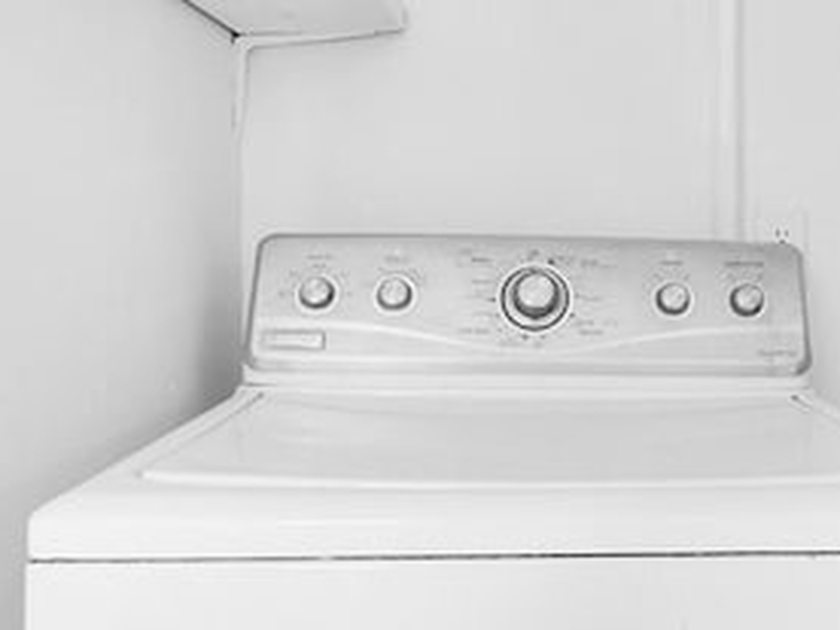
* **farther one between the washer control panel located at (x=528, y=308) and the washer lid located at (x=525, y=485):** the washer control panel
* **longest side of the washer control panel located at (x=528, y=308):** 63.7 centimeters
